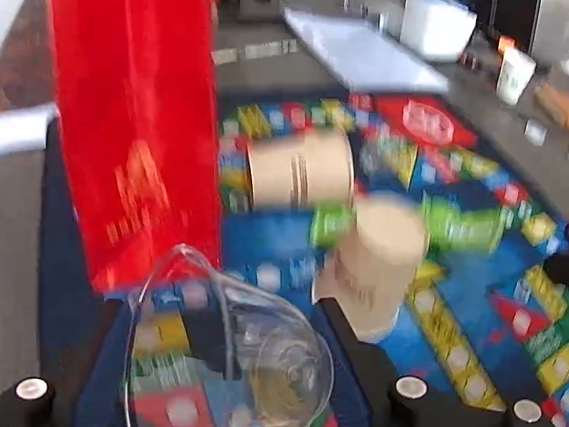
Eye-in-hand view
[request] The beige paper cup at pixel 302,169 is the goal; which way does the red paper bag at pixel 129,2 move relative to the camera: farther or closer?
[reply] Farther.
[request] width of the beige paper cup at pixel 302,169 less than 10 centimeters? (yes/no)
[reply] Yes.
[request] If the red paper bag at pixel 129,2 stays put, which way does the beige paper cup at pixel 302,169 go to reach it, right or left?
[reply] Left.
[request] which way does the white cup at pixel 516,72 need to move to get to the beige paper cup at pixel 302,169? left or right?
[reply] Left.
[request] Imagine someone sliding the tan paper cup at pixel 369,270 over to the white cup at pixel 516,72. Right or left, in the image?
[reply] Right.
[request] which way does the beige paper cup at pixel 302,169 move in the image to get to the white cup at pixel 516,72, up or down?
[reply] Up.
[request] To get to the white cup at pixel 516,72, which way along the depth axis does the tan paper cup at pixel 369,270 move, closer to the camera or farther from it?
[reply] Farther.
